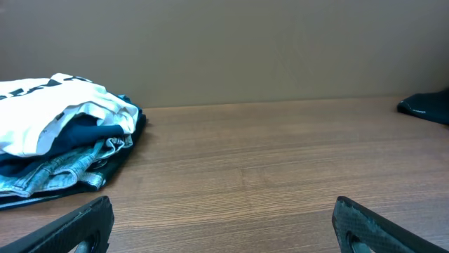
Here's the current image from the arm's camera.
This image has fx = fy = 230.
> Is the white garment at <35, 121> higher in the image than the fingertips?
yes
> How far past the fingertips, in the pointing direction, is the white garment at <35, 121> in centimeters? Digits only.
19.5
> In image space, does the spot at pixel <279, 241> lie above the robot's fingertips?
no
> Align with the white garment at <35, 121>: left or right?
left
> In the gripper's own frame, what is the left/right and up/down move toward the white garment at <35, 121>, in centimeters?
24.7 to the left, 5.1 down
